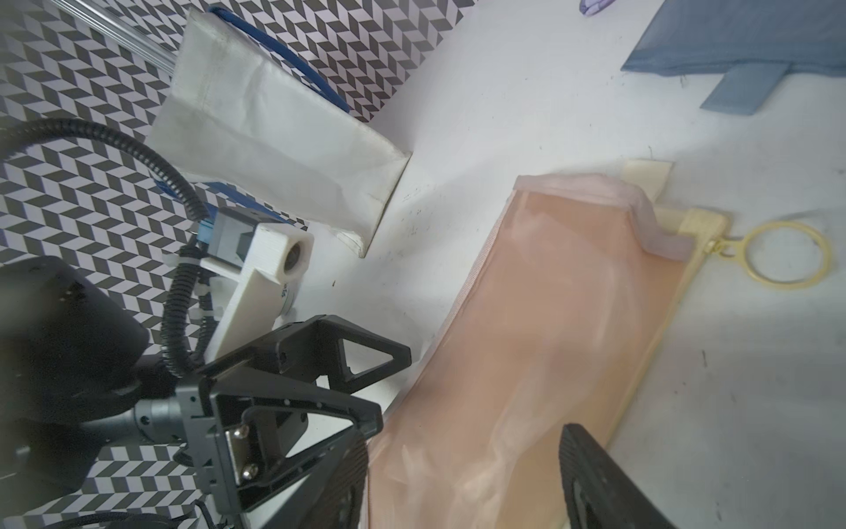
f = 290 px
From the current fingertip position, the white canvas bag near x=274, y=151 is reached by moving 199 mm to the left, 57 mm up and 298 mm forward.
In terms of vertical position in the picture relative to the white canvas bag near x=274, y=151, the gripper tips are further down.
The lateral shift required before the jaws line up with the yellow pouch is 108 mm to the right.
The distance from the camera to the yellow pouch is 124 mm.
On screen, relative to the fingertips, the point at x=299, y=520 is lower.
